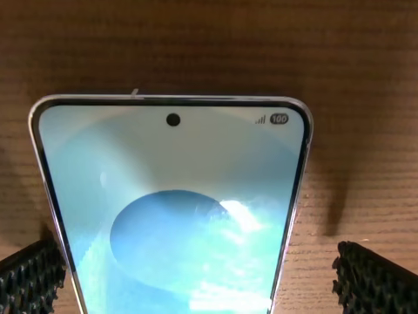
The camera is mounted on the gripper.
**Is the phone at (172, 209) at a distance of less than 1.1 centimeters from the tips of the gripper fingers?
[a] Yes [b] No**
[b] No

